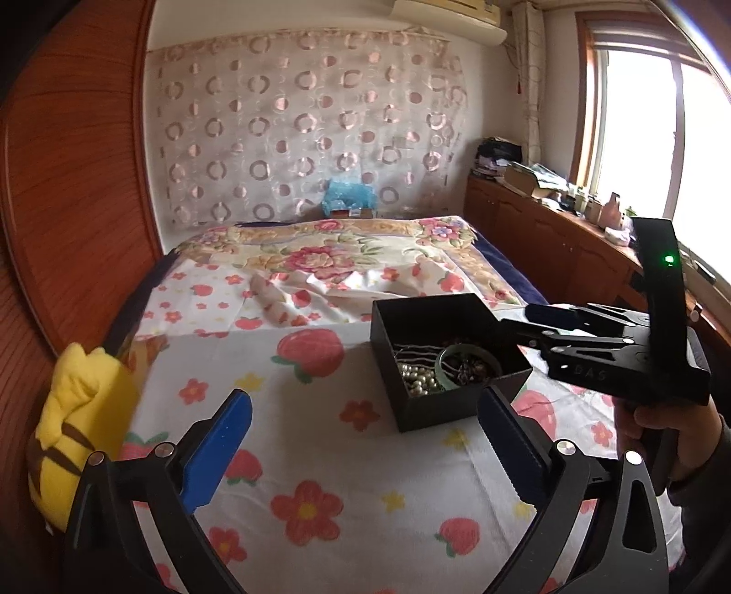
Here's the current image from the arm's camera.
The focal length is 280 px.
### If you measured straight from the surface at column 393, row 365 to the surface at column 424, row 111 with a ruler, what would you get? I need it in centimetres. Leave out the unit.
207.7

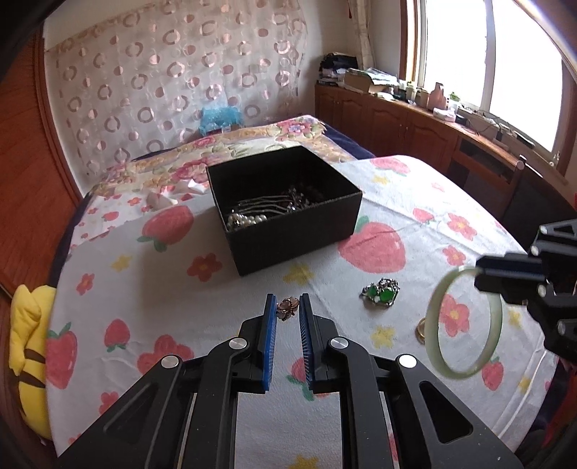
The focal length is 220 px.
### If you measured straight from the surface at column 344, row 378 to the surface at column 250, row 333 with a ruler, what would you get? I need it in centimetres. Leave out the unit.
4.2

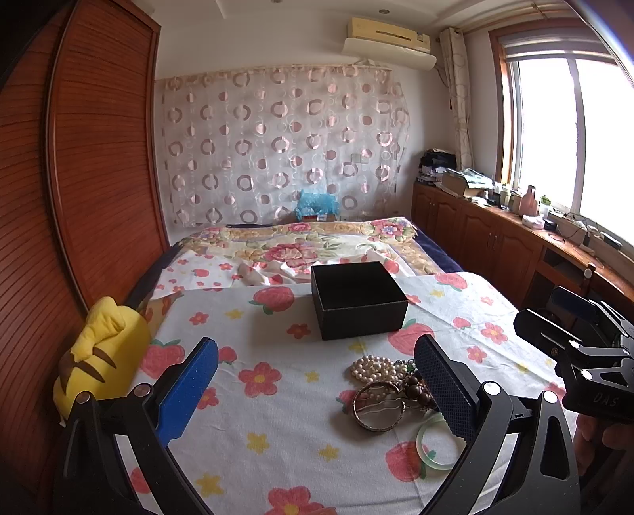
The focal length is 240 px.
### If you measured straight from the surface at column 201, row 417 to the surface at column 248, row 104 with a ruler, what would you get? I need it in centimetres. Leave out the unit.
218.2

